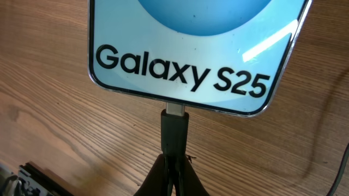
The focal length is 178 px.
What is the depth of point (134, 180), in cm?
32.3
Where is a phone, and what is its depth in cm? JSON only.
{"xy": [191, 49], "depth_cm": 5.8}
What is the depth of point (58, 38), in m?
0.373
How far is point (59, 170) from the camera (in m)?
0.400
